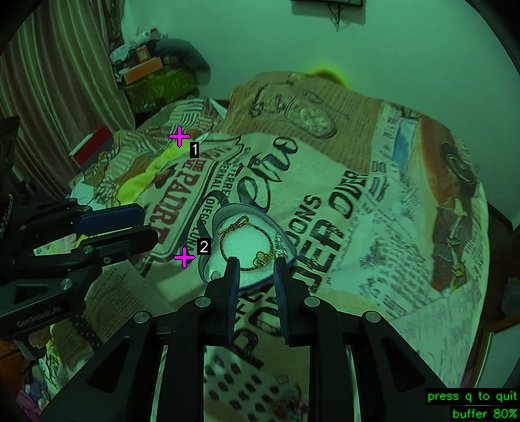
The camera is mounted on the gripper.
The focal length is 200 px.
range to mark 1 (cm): 78.6
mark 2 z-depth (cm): 23.0
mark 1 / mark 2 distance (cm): 72.2
